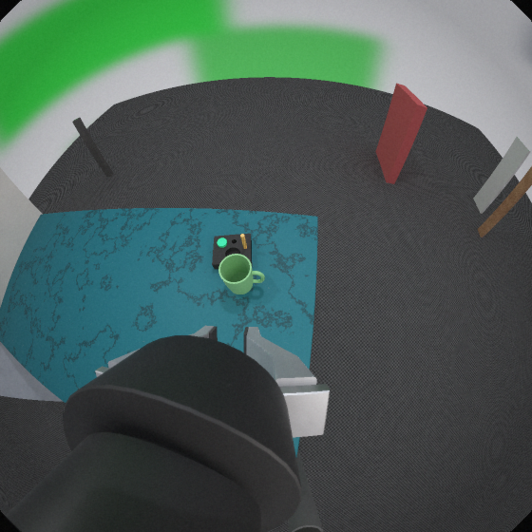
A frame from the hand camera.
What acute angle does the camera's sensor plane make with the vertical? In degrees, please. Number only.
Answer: 63
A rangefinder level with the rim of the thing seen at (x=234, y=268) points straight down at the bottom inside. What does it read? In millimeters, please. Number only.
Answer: 87
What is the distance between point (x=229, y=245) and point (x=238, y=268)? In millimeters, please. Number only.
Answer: 77
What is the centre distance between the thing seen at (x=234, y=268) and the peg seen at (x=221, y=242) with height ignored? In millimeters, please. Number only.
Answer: 124
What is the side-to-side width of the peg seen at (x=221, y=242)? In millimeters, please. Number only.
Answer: 28
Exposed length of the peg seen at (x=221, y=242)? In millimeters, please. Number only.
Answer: 8
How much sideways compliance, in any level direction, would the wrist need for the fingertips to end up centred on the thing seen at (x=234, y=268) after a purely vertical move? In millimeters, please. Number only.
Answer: 222
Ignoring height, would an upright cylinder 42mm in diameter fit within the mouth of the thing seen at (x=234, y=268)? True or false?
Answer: True
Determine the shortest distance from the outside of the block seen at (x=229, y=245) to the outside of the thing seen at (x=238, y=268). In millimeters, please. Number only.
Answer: 10
